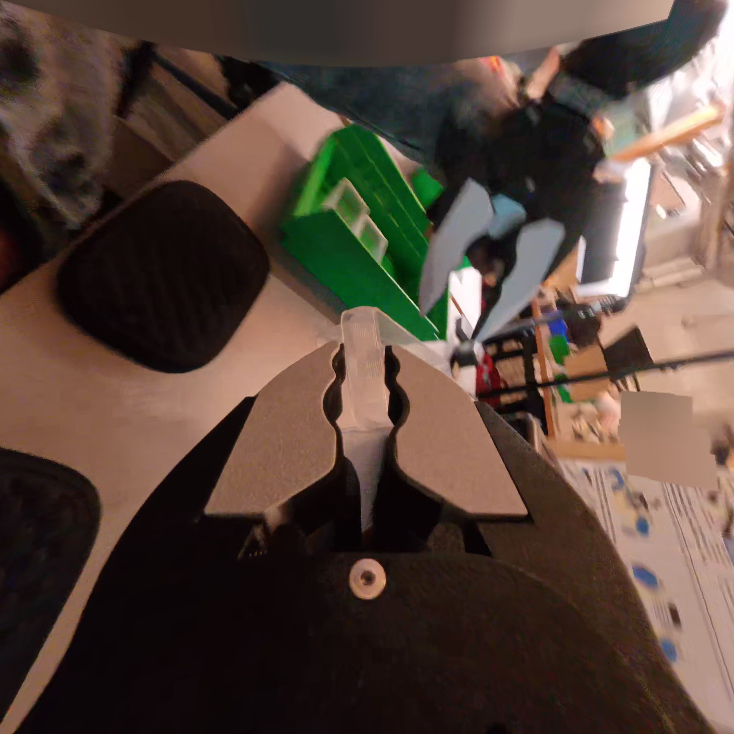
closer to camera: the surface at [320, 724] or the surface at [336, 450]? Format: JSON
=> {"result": "surface at [320, 724]"}
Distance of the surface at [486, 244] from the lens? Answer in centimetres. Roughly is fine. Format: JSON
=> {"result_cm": 23}
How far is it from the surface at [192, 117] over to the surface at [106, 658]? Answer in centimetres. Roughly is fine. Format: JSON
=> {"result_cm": 161}
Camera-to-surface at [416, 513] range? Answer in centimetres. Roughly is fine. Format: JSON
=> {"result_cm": 7}
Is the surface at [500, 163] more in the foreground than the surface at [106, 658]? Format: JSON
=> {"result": false}
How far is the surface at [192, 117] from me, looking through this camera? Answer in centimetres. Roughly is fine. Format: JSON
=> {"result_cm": 116}
